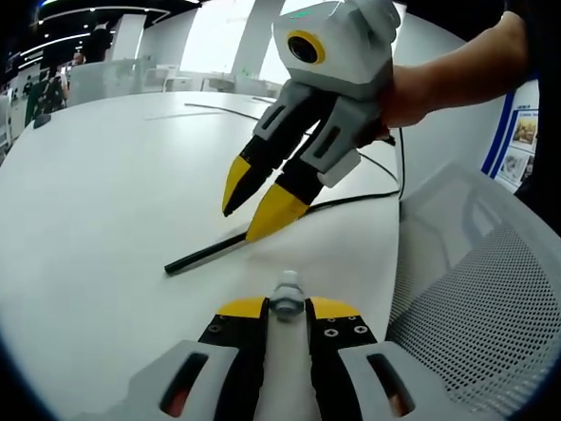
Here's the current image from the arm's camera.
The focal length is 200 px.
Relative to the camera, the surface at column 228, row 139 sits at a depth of 384 mm.
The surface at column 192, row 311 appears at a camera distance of 109 mm.
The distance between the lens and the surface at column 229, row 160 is 301 mm.
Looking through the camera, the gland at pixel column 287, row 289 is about 123 mm away.
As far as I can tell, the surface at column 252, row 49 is 2547 mm from the camera.
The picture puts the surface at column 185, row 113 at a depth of 496 mm.
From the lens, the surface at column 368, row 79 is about 95 mm away.
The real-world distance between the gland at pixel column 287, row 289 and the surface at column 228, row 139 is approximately 344 mm.
